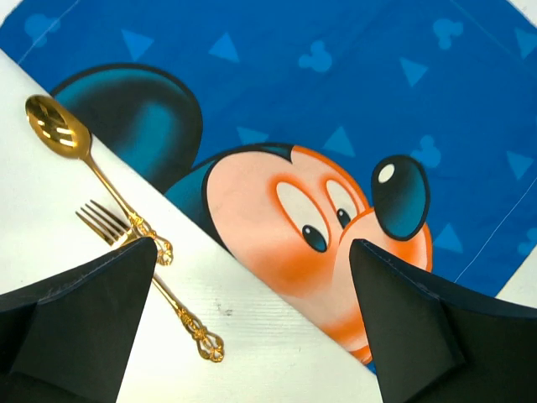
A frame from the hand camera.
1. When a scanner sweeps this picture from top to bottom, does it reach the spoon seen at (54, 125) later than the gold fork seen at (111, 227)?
no
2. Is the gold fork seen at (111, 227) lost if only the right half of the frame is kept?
yes
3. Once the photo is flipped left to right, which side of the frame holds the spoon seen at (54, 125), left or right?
right
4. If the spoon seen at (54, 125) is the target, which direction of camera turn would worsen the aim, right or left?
right
